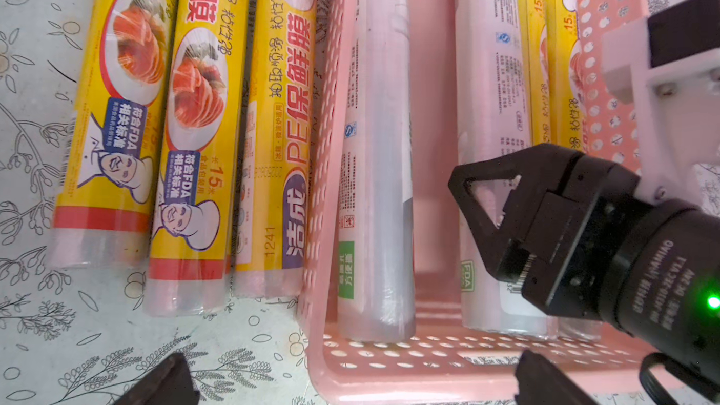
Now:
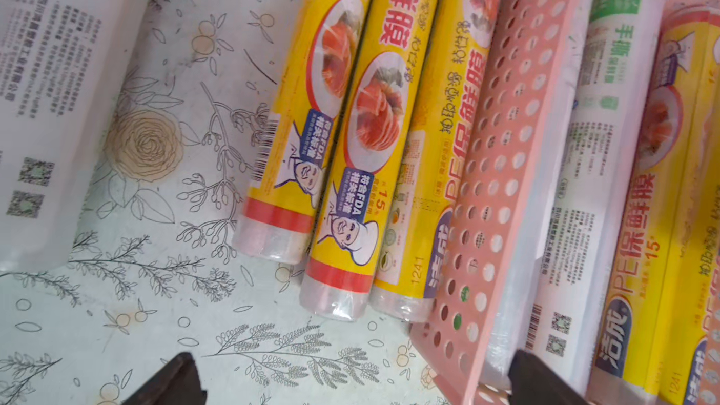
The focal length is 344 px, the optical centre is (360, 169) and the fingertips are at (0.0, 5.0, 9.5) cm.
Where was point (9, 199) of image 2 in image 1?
out of view
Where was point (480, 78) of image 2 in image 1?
[307, 40]
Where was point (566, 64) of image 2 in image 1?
[390, 13]
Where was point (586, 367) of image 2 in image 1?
[498, 302]
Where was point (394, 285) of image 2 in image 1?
[249, 264]
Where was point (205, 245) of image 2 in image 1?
[28, 278]
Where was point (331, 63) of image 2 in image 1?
[129, 48]
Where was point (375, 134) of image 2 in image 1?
[194, 110]
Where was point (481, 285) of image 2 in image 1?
[330, 237]
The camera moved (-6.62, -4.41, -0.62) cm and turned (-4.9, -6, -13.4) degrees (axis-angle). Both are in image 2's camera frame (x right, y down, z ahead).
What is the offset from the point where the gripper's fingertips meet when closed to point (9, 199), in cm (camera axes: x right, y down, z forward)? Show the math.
Same point in image 1: out of view, so can't triangulate
Estimated depth: about 14.0 cm
Right of the camera = (x - centre x) * depth / focal length = (9 - 360) * 14.0 / 344 = -14.3 cm
Down from the camera = (y - centre y) * depth / focal length = (199 - 169) * 14.0 / 344 = 1.2 cm
Offset = (right, down, depth) - fingertips = (-14.3, 1.2, 14.0) - (0.0, 5.0, 9.5) = (-14.3, -3.8, 4.5) cm
Between the fingers? no
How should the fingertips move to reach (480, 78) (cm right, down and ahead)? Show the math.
Same point in image 1: (307, 40)
Lens distortion: small
Without the rotation = (307, 40) rotated by (4.9, 6, 13.4) degrees = (378, 1)
Shift in x = 378 - 480 = -102 px
Pixels from centre = 378 - 360 = 18 px
Depth = (focal length * move right - pixels from centre * move ahead) / shift = (344 * (-6.62) - 18 * (-0.62)) / (-102) = (-2277.28 - (-11.16)) / (-102) = -2266.12 / (-102) = 22.2 cm
Right of the camera: about 7.8 cm
Down from the camera: about -5.5 cm
Offset = (right, down, depth) - fingertips = (7.8, -5.5, 22.2) - (0.0, 5.0, 9.5) = (7.8, -10.5, 12.7) cm
Between the fingers? no
